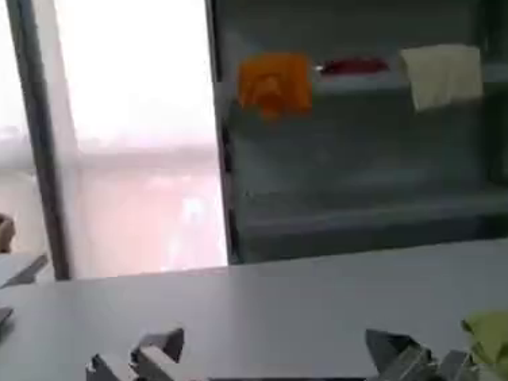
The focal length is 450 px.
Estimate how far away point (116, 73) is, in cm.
163.7
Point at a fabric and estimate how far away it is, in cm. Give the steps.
Pixel: (276, 87)
Edge pixels: (238, 89), (310, 83)
Span in pixels = √((310 - 238)² + (89 - 83)²) = 72 px
Real span ≈ 18.3 cm
Distance from the camera = focal length · real span / span in pixels = 450 · 18.3 / 72 = 114.4 cm
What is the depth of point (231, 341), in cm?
43.0
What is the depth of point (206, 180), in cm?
171.5
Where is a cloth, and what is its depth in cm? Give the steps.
Pixel: (443, 66)
Edge pixels: (409, 80), (480, 71)
Span in pixels = √((480 - 409)² + (80 - 71)²) = 72 px
Real span ≈ 19.2 cm
Distance from the camera = focal length · real span / span in pixels = 450 · 19.2 / 72 = 120.0 cm
